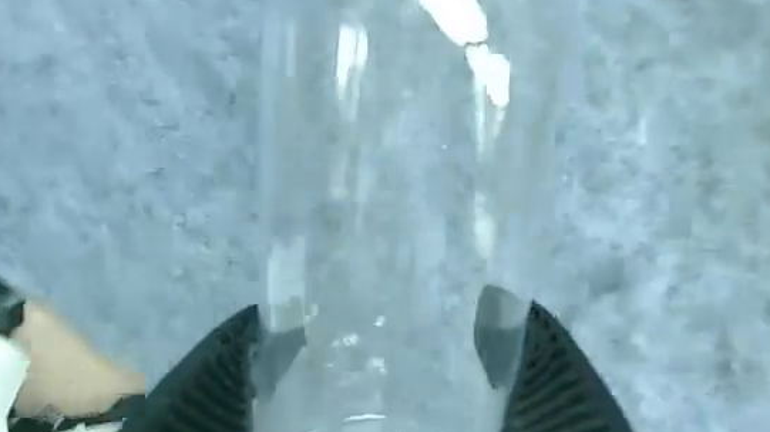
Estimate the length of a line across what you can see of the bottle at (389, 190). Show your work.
Physical size: about 6.8 cm
Edge pixels: (262, 187), (548, 194)
Size in pixels = sqrt((548 - 262)^2 + (194 - 187)^2) = 286 px
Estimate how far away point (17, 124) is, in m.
0.155
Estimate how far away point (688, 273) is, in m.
0.157
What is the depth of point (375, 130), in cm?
14.1
